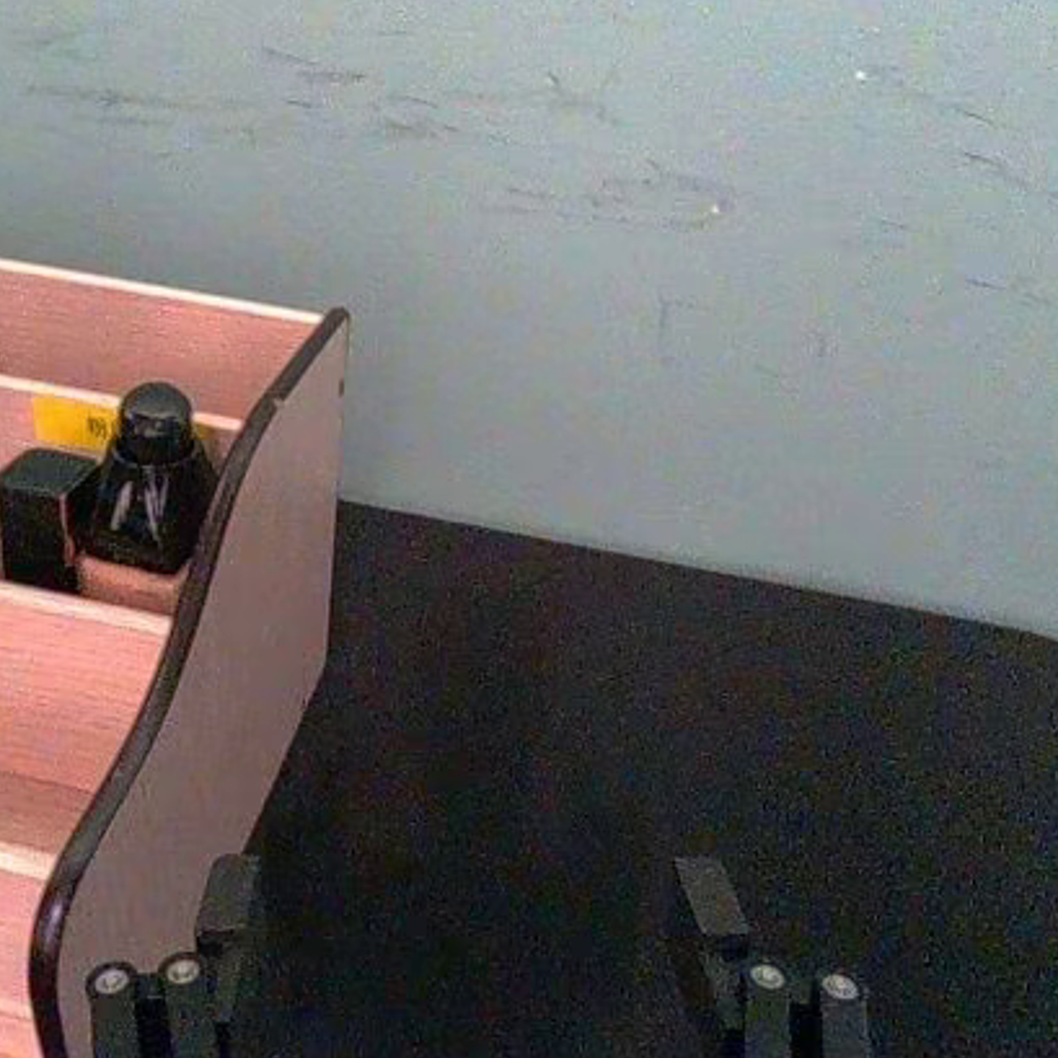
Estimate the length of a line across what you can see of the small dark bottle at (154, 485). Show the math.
True size ≈ 4.2 cm
Endpoints: (134, 564), (180, 391)
Size in the image = √((180 − 134)² + (564 − 391)²) = 179 px
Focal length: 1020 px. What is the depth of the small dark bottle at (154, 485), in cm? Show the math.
Distance = focal length × true size / size in the image = 1020 × 4.2 / 179 = 23.9 cm
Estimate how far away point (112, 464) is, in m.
0.237
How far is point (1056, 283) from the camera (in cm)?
37.5
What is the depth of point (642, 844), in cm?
32.9
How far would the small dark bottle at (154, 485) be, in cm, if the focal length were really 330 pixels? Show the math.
Distance = focal length × true size / size in the image = 330 × 4.2 / 179 = 7.7 cm
